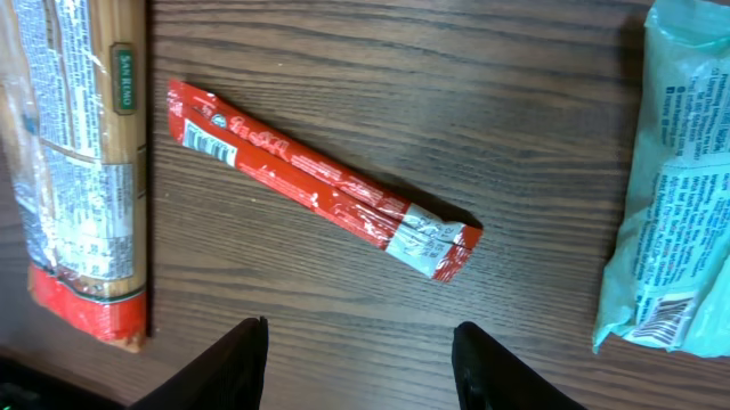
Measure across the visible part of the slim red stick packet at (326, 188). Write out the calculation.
True span ≈ 15.8 cm
Edge pixels: (169, 109), (466, 259)
Span in pixels = √((466 - 169)² + (259 - 109)²) = 333 px
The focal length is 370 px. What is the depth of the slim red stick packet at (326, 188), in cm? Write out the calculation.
Depth = focal length × true span / span in pixels = 370 × 15.8 / 333 = 17.6 cm
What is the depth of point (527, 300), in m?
0.17
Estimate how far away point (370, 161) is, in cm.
16.5
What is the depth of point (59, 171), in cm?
19.1
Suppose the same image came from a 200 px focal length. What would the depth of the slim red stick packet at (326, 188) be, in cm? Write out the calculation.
Depth = focal length × true span / span in pixels = 200 × 15.8 / 333 = 9.5 cm
